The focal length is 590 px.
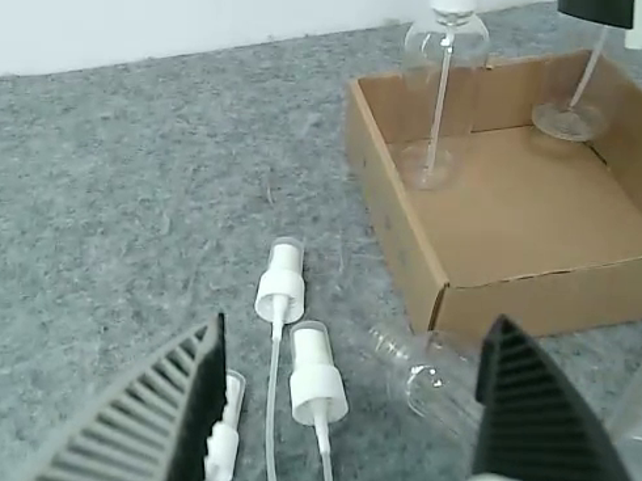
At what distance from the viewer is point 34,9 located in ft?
1.244

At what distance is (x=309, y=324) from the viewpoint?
0.246 metres

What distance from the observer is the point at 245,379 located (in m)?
0.240

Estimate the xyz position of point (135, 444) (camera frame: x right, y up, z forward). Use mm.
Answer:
(-27, -30, 86)

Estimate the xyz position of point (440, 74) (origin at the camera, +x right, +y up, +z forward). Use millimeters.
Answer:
(58, 81, 291)

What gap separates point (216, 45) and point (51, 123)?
0.448 ft

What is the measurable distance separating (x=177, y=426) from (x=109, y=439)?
0.033 ft

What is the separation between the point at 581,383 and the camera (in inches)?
9.54

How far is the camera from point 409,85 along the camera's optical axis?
1.002ft

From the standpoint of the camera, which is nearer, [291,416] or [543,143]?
[291,416]

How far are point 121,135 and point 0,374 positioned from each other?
152 millimetres

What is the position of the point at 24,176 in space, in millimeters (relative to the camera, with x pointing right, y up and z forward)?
(-162, 35, 315)

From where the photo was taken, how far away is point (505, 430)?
9.3cm

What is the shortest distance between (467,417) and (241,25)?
0.313 meters

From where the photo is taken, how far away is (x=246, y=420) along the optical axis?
23.0 cm

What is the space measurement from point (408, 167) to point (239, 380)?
0.152 meters

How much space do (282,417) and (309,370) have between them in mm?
24

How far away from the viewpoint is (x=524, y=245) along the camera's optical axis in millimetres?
293

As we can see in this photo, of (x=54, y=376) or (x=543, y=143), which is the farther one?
(x=543, y=143)

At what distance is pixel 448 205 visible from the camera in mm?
313
